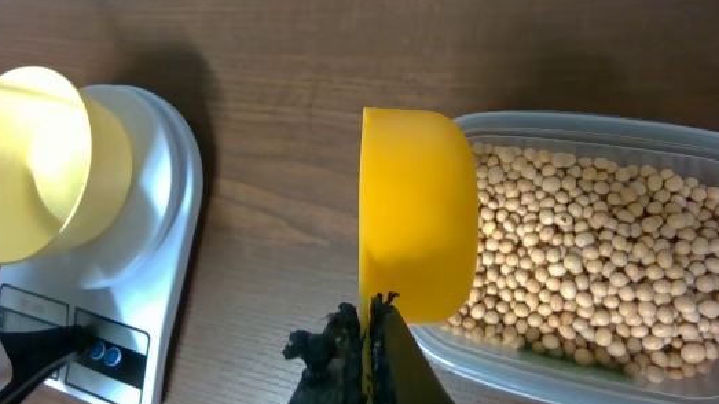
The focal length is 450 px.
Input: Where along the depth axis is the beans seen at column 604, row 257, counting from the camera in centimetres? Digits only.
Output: 19.8
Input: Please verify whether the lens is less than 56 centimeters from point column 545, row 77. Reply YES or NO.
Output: YES
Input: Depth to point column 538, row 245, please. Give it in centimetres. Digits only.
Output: 20.9
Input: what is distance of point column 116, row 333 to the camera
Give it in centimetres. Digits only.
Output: 30.0
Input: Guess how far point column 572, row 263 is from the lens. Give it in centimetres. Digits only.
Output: 20.0
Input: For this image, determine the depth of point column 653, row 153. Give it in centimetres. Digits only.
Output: 19.6
